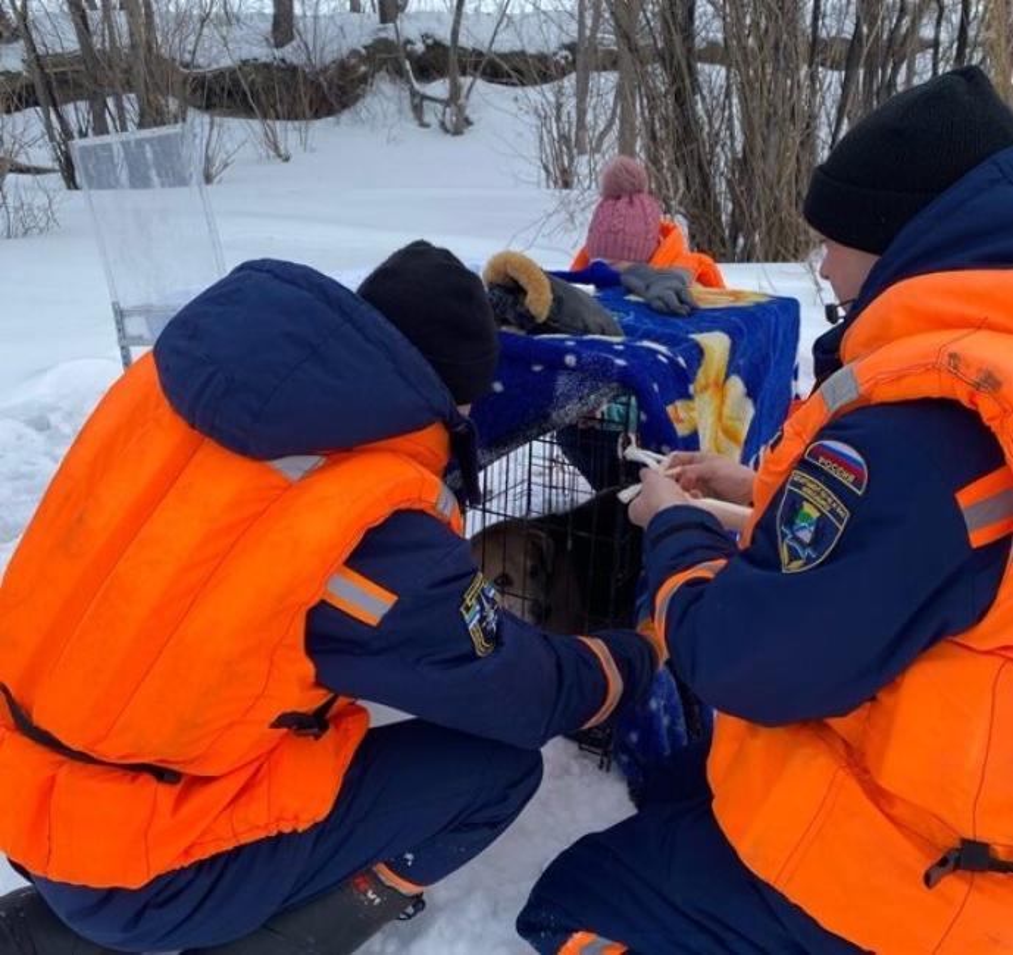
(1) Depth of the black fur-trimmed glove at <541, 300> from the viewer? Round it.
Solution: roughly 103 in
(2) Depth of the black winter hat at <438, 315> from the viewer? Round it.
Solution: roughly 82 in
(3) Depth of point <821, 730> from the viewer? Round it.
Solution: roughly 75 in
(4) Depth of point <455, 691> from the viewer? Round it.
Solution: roughly 79 in
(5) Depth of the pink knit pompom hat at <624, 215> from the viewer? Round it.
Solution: roughly 152 in
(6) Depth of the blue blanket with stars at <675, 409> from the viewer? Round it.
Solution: roughly 98 in
